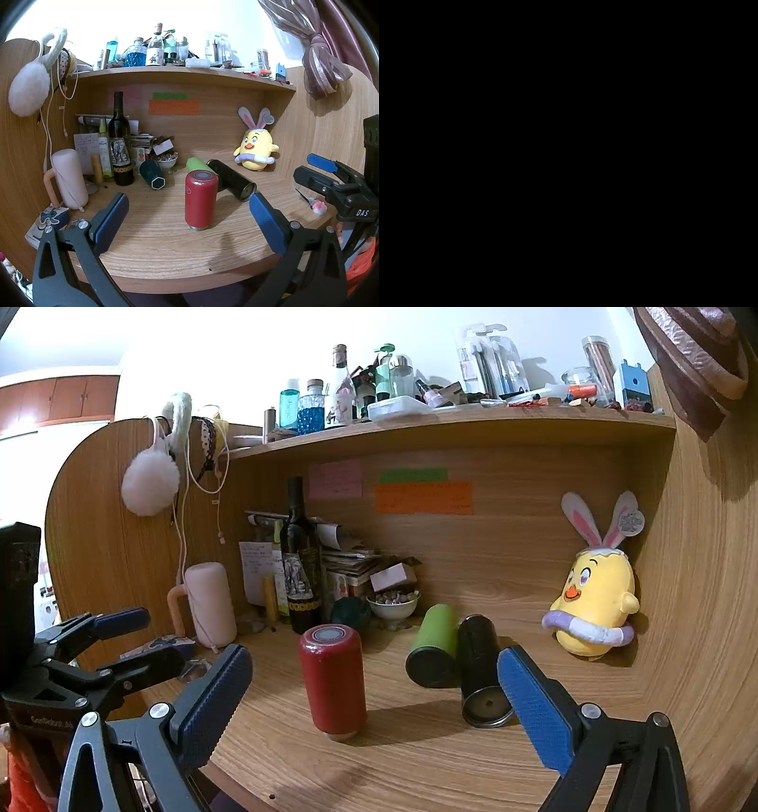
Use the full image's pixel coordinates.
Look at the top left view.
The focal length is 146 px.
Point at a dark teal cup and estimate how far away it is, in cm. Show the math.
Location: (151, 175)
Endpoints: (143, 179), (162, 170)
Span in pixels = √((162 − 143)² + (179 − 170)²) = 21 px
True span ≈ 6.4 cm
Depth = focal length × true span ÷ span in pixels = 146 × 6.4 ÷ 21 = 44.5 cm
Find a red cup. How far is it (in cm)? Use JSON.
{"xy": [200, 199], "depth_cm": 24.5}
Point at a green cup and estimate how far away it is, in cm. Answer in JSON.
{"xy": [197, 165], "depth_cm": 48.1}
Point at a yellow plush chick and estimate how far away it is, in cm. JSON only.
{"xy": [256, 148], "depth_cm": 52.9}
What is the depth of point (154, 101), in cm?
54.9
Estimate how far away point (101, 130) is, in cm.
39.4
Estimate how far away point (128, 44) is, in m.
0.465
